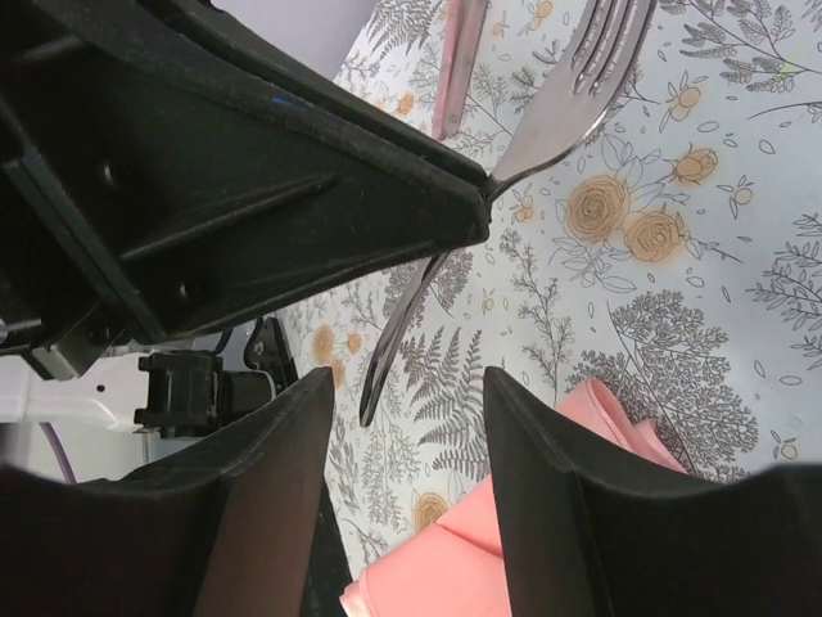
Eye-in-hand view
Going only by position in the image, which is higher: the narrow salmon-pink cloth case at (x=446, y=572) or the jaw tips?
The jaw tips.

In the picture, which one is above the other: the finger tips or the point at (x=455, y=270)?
The point at (x=455, y=270).

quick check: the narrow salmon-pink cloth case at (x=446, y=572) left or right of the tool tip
Right.

